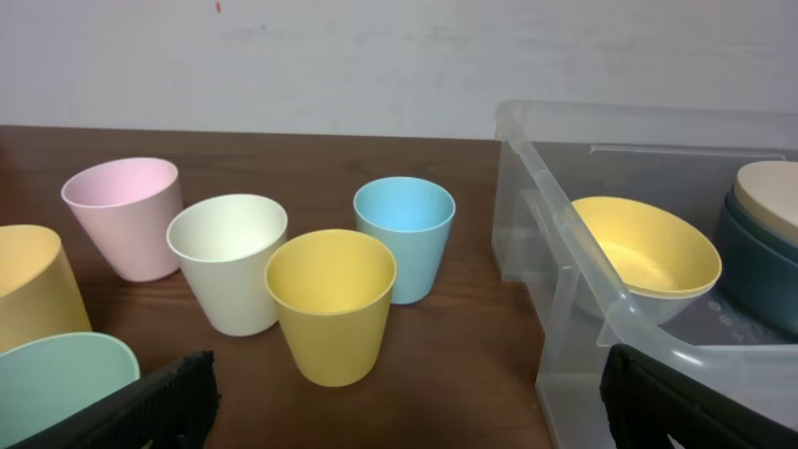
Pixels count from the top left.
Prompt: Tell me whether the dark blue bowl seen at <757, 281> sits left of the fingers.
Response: Nope

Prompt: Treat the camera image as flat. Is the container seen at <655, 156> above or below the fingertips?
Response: Above

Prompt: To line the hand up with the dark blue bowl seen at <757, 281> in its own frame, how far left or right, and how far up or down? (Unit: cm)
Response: Right by 27.4 cm, down by 10.2 cm

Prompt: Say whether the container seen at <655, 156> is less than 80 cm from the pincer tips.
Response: Yep

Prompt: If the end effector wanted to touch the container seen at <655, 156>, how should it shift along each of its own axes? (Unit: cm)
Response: Right by 23.1 cm, down by 3.2 cm, forward by 28.6 cm

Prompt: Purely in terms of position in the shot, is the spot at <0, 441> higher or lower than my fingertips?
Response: Lower

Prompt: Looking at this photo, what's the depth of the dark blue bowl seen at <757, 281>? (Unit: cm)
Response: 30.8 cm

